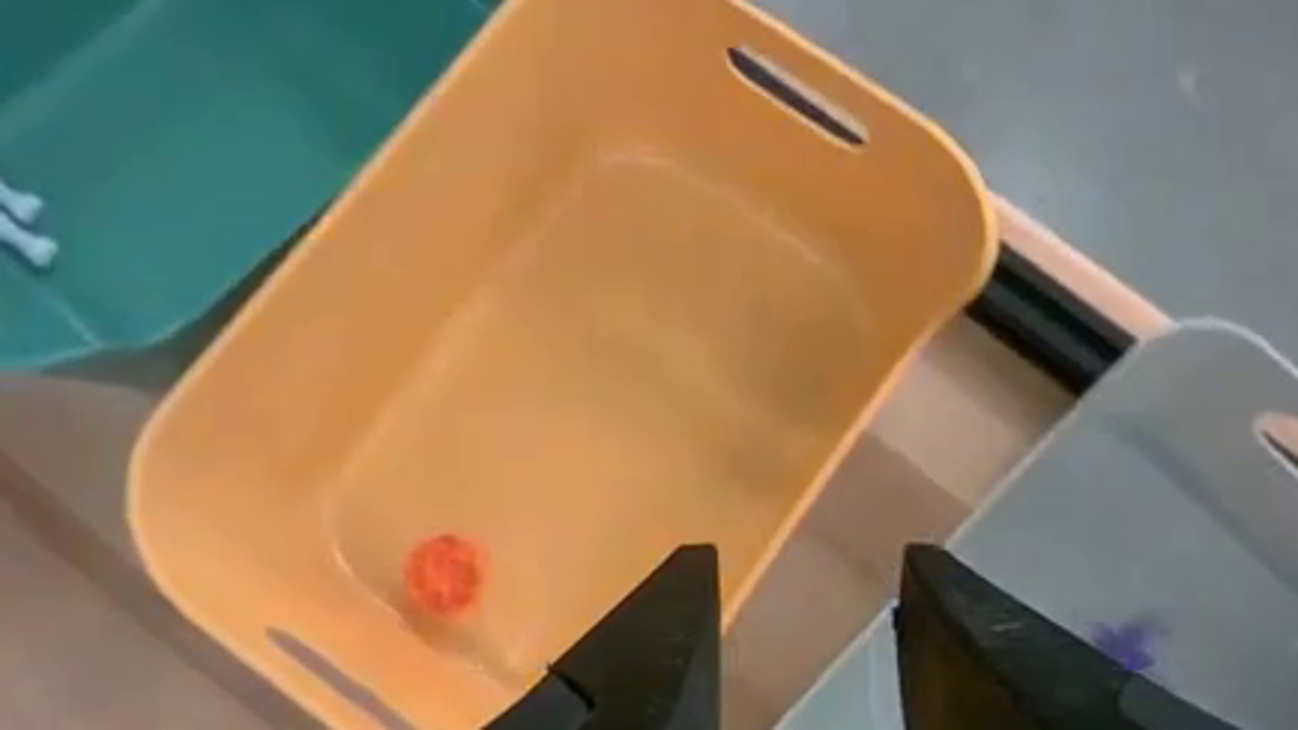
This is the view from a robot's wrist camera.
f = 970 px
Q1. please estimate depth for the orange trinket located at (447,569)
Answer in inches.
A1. It's roughly 11.4 inches from the lens.

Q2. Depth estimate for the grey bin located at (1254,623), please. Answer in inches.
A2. The grey bin located at (1254,623) sits about 11.9 inches away.

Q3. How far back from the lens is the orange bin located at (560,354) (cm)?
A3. About 31.1 centimeters from the camera.

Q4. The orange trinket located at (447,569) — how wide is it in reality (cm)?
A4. Something like 2.2 centimeters.

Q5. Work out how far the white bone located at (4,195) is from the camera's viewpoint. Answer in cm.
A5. It's about 31.1 centimeters away.

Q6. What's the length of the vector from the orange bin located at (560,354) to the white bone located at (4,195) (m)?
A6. That's roughly 0.189 meters.

